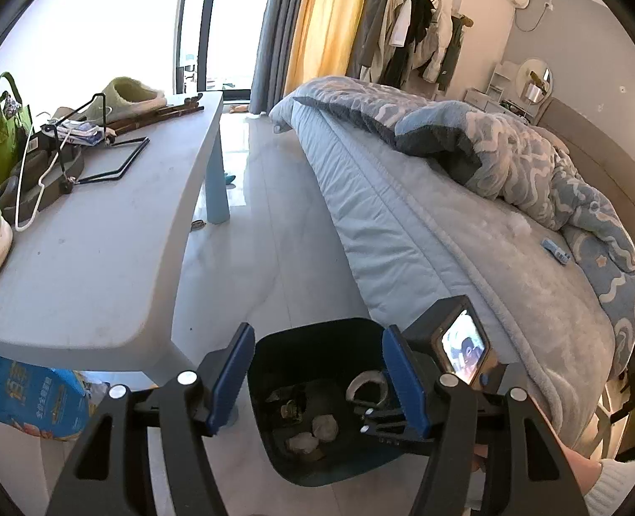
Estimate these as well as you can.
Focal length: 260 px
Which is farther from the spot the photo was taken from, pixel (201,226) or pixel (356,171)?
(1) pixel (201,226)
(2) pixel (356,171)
(1) pixel (201,226)

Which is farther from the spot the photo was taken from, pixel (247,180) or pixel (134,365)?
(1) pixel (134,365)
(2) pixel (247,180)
(2) pixel (247,180)

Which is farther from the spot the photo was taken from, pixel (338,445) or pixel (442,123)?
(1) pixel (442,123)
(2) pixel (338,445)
(2) pixel (338,445)

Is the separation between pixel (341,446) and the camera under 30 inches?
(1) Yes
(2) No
(1) Yes

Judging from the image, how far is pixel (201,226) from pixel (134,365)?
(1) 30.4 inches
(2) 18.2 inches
(1) 30.4 inches

